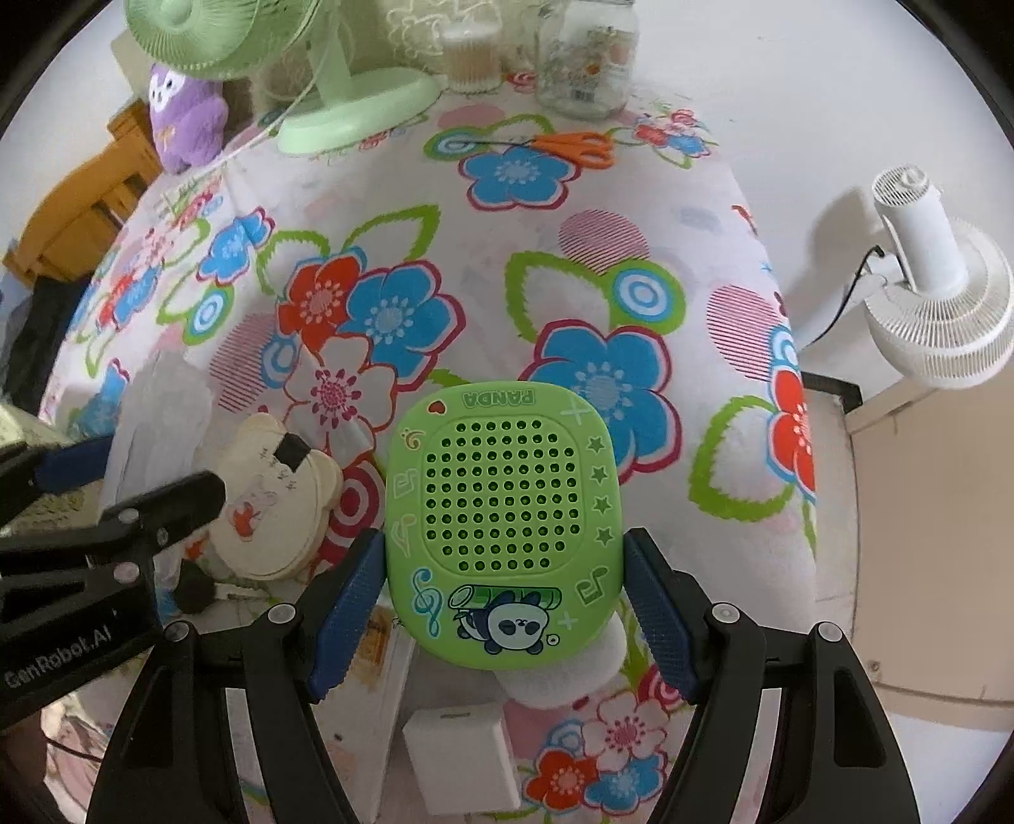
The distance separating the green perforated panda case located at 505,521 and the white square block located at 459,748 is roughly 9.6 centimeters.
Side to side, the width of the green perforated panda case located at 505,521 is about 7.2 centimeters.
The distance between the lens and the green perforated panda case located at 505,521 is 11.3 centimeters.
